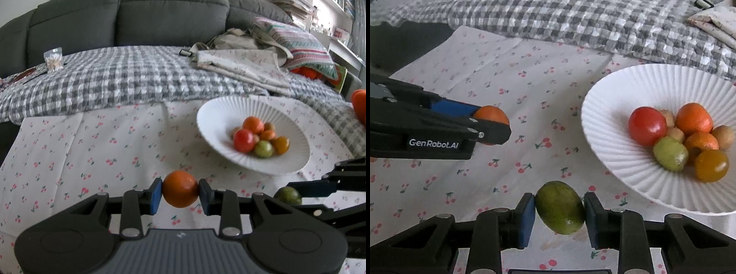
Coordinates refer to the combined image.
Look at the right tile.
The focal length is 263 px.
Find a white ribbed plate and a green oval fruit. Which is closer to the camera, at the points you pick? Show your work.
White ribbed plate: at (631, 90), depth ~ 29.5 cm
Green oval fruit: at (560, 206), depth ~ 12.9 cm
Compare the depths: 12.9 < 29.5
Closer: green oval fruit
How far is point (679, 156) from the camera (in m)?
0.21
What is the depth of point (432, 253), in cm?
6.1
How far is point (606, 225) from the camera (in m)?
0.10
